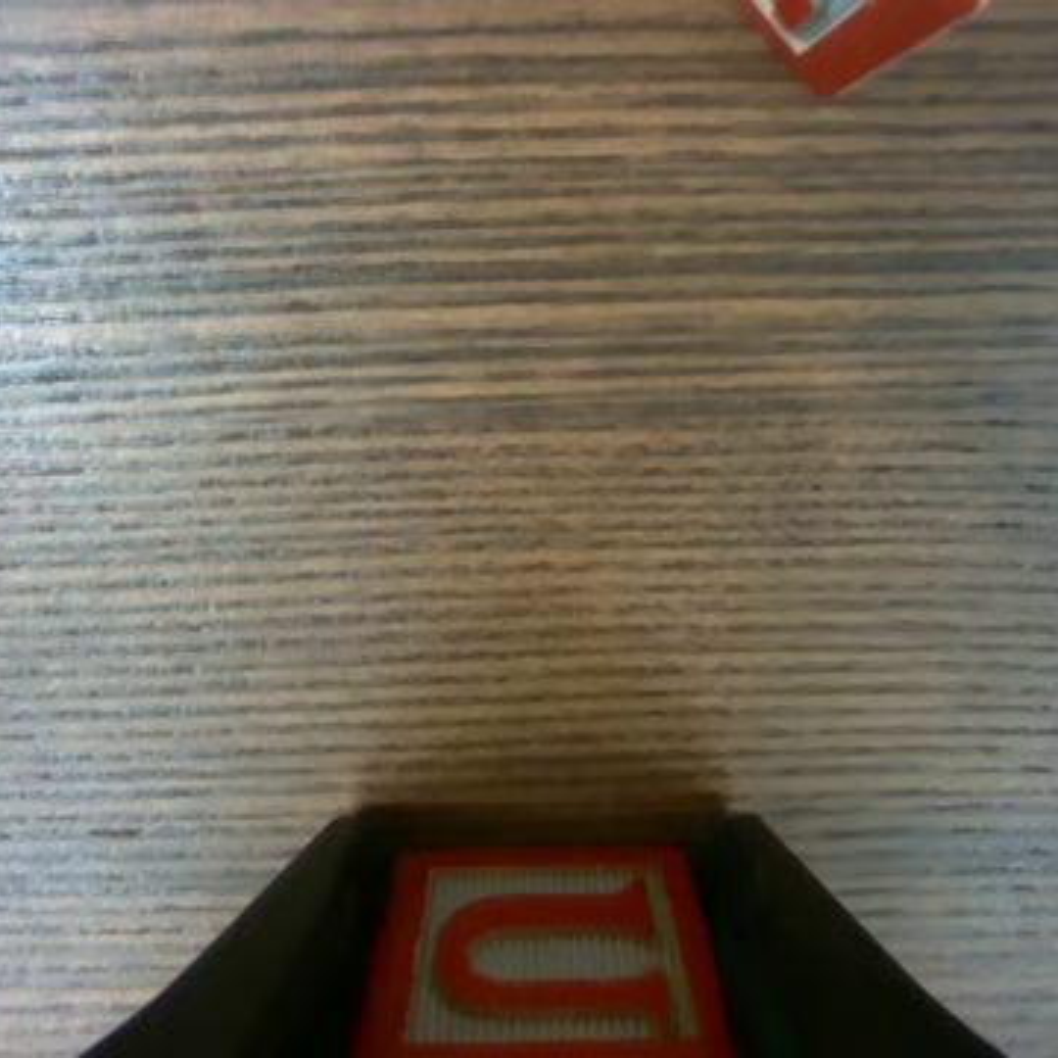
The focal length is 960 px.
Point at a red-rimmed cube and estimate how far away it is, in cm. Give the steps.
Location: (545, 953)
Edge pixels: (377, 952), (709, 952)
Size in the image = 709 - 377 = 332 px
True size: about 2.9 cm
Depth = focal length * true size / size in the image = 960 * 2.9 / 332 = 8.4 cm
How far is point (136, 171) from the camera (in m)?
0.08
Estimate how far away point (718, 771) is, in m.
0.10
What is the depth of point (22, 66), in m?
0.08
